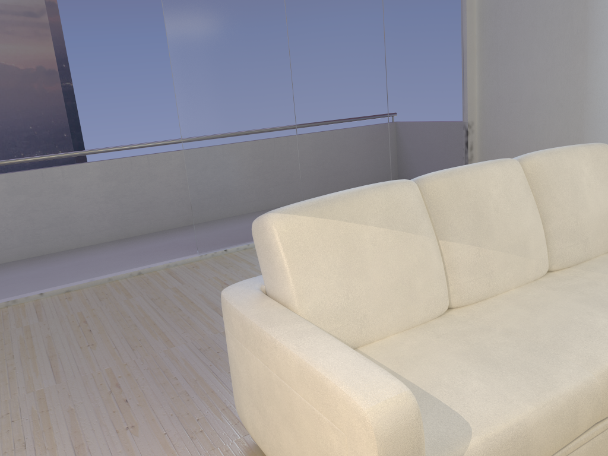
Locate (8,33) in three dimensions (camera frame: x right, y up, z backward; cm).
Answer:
(-489, 322, -872)

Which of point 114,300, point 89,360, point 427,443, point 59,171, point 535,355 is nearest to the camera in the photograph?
point 427,443

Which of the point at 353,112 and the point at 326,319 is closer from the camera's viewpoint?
the point at 326,319

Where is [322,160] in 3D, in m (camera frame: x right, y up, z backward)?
(0.16, 0.60, -4.61)

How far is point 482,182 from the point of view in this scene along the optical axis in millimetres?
2039

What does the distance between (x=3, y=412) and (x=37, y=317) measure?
1125 millimetres

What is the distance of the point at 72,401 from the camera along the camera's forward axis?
89.0 inches

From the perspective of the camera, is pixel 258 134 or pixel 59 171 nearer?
pixel 258 134

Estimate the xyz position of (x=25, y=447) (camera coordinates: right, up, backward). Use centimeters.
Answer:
(-104, -82, -197)

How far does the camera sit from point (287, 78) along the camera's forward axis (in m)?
4.31

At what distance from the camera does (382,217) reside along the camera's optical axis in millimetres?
1790

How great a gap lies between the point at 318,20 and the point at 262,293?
130 inches

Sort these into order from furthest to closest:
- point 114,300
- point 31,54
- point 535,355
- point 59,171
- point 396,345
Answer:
point 31,54
point 59,171
point 114,300
point 396,345
point 535,355

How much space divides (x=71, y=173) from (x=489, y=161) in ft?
12.3

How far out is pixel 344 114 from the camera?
4656mm

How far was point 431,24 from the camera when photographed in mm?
4993

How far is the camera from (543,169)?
2.24m

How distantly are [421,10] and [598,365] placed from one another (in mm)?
4179

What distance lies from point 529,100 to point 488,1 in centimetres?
105

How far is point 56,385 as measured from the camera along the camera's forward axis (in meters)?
2.41

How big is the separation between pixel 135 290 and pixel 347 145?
224 cm

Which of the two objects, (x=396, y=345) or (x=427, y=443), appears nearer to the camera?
(x=427, y=443)

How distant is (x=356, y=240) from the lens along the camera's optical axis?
67.7 inches
